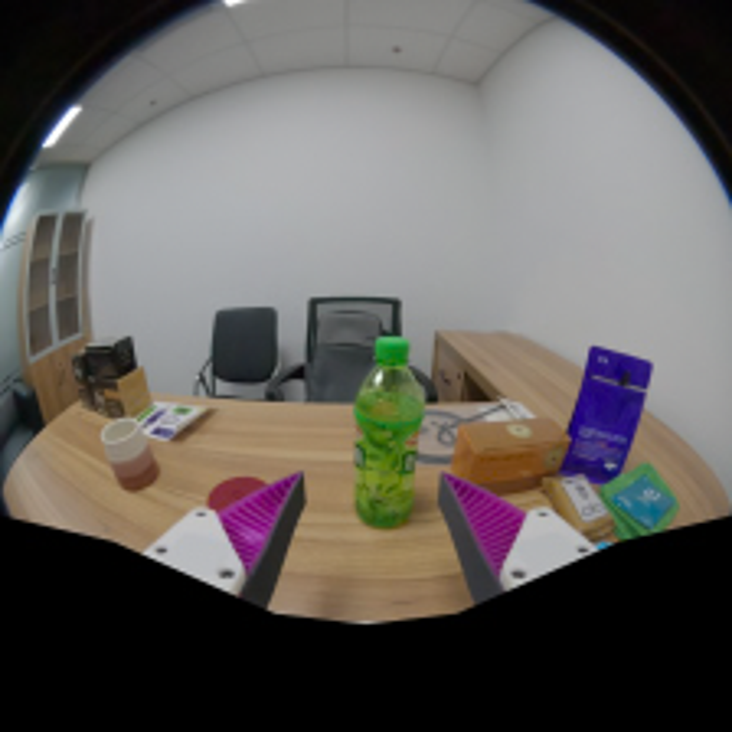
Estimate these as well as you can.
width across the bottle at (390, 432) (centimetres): 5.0
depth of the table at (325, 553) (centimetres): 26.6
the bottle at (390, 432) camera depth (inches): 9.6
